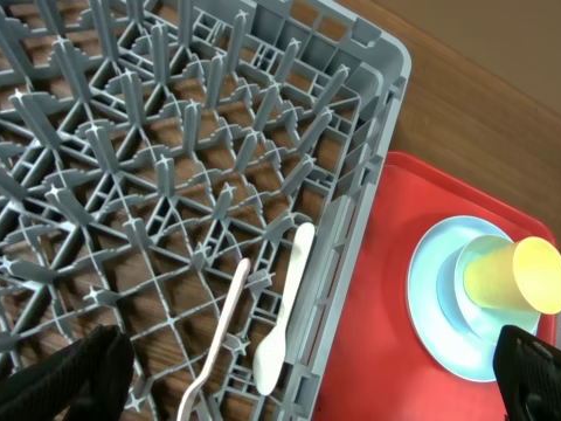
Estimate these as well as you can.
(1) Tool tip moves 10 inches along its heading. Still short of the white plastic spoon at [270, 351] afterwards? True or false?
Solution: False
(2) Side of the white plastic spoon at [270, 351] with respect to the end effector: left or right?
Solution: Left
